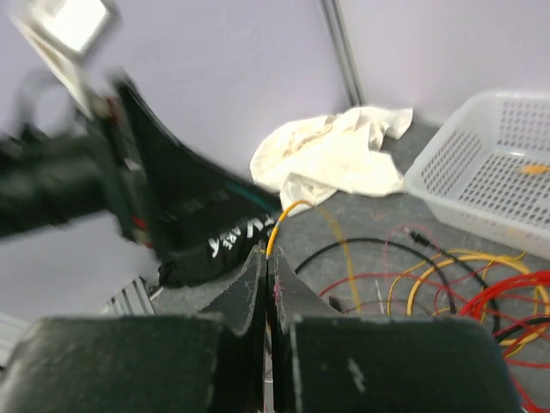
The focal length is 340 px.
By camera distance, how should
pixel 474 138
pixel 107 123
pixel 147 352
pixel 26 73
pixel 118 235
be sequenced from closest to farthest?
pixel 147 352, pixel 107 123, pixel 26 73, pixel 474 138, pixel 118 235

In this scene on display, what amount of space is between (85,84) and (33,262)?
0.613 meters

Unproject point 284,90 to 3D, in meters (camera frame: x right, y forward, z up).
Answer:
(0.028, 0.804, 0.279)

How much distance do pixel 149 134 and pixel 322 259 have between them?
18.85 inches

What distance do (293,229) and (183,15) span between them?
0.459 metres

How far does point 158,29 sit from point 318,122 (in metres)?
0.388

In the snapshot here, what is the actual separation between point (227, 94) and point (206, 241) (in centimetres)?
59.0

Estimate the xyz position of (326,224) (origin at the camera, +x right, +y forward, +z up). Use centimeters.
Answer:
(10.4, 66.7, -3.4)

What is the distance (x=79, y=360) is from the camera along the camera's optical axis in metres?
0.031

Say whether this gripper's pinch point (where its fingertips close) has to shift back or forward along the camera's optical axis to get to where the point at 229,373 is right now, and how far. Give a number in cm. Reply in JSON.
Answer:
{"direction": "back", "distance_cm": 10.3}

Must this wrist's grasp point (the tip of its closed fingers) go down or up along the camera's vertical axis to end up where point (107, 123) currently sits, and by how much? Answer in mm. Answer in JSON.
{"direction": "up", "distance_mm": 68}

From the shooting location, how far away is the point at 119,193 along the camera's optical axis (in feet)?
0.630

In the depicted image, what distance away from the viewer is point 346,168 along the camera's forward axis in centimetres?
69.5

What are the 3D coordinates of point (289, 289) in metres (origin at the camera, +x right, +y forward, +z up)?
(0.004, 0.094, -0.023)

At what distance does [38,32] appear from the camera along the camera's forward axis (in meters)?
0.179

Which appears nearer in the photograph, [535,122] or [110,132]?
[110,132]

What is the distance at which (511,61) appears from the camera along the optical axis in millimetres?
550

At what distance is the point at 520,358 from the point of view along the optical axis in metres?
0.394

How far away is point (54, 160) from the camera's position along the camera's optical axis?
0.196m

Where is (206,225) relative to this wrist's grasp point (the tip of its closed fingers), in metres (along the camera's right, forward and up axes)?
(-0.038, 0.054, 0.009)

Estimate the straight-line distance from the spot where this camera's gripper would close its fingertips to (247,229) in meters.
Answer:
0.513

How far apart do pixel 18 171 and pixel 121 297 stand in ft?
2.125

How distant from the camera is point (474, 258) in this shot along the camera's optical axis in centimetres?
49.1

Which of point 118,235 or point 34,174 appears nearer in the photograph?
point 34,174

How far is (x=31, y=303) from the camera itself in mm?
677

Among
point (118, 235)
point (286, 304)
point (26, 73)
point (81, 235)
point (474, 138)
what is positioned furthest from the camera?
point (118, 235)

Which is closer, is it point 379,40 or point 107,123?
point 107,123
